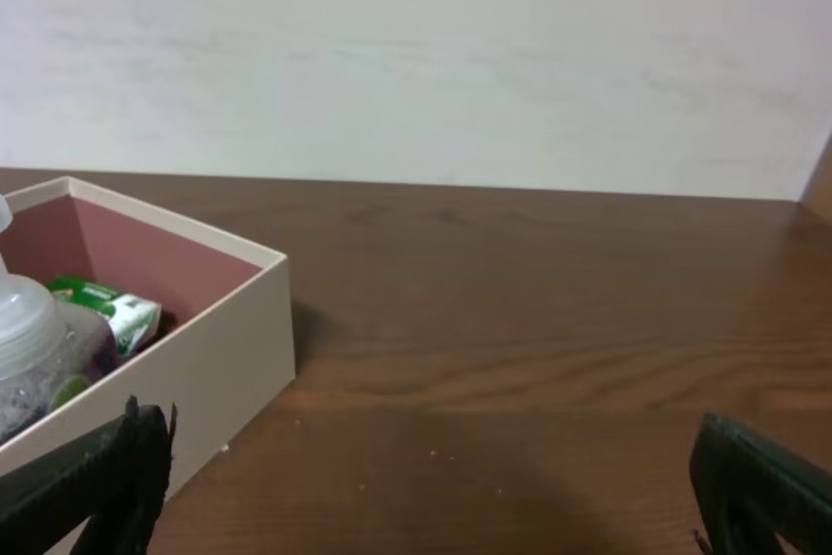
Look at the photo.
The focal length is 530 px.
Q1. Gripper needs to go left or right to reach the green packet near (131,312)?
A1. left

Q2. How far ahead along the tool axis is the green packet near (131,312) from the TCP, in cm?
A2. 22.1

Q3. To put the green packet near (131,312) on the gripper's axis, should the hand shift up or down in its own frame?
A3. down

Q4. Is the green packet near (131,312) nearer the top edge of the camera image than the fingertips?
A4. yes

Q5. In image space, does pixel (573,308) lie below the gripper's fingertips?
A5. no

